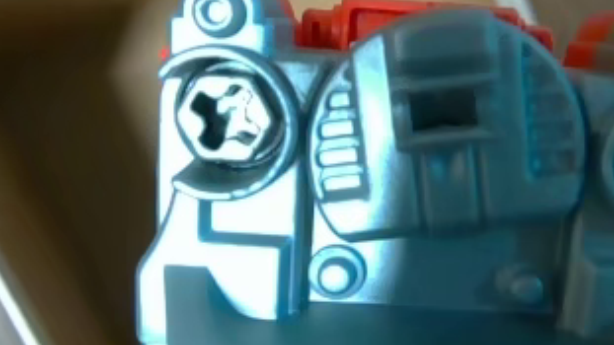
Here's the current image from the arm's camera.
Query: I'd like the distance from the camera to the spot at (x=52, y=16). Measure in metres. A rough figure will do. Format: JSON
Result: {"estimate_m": 0.25}
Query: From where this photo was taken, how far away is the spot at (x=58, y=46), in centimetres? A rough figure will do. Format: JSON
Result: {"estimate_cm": 28}
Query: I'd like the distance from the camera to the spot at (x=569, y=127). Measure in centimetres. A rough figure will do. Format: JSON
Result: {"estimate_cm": 6}
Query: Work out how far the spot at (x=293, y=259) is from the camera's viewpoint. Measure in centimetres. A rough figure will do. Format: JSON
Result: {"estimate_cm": 7}
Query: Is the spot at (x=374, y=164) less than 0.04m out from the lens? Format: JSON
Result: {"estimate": false}
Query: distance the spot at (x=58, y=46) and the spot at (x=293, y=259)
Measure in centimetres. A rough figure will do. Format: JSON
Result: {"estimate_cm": 24}
